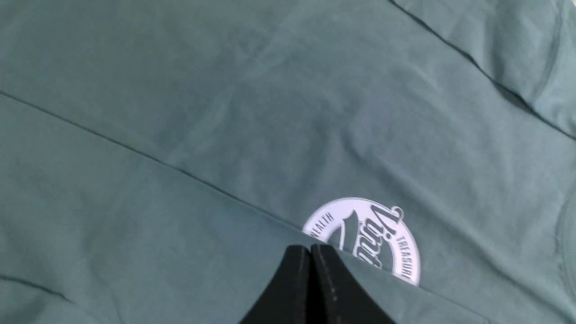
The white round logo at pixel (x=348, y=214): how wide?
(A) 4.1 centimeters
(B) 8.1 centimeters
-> A
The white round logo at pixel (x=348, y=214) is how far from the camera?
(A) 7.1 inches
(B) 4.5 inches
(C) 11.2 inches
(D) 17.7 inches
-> C
